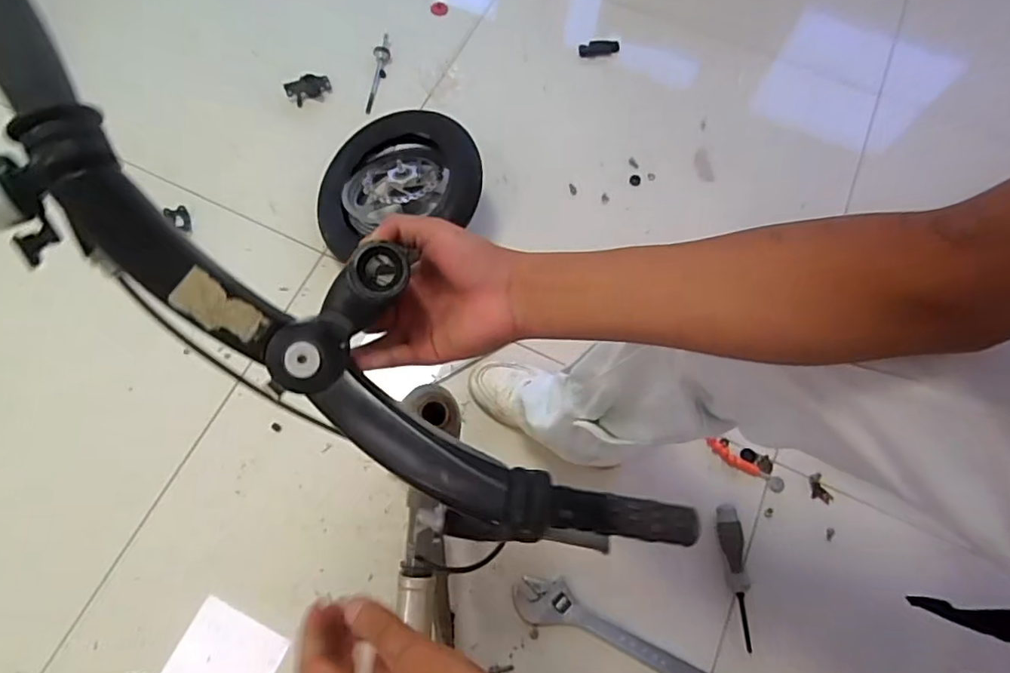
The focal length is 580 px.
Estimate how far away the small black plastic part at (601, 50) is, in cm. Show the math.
Edges: (577, 50), (620, 47)
Actual size across the view ≈ 8.5 cm
Size in the image = √((620 − 577)² + (50 − 47)²) = 43 px
Depth = focal length × actual size ÷ size in the image = 580 × 8.5 ÷ 43 = 114.7 cm
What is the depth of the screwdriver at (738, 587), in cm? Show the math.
Edges: (717, 507), (752, 650)
Actual size across the view ≈ 20.2 cm
Size in the image = √((752 − 717)² + (650 − 507)²) = 147 px
Depth = focal length × actual size ÷ size in the image = 580 × 20.2 ÷ 147 = 79.7 cm
